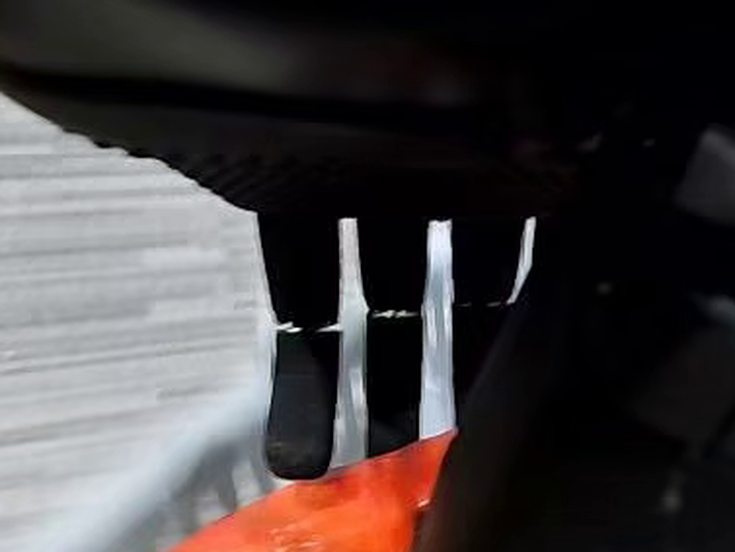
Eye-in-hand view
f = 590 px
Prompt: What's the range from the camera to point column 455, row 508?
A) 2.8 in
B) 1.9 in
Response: A

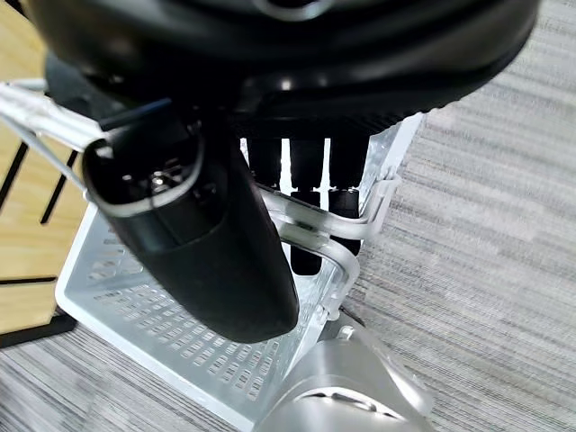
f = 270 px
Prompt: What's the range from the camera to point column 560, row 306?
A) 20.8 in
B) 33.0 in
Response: A

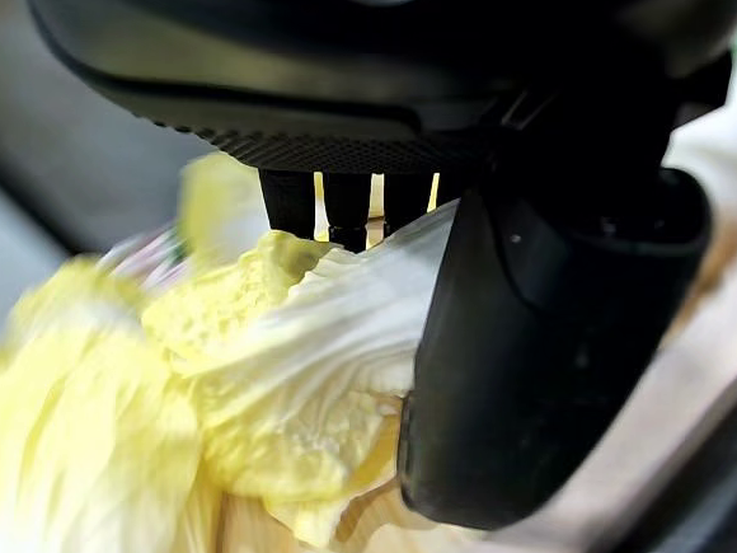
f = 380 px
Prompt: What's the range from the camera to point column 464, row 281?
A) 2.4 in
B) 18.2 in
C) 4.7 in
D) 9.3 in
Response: A

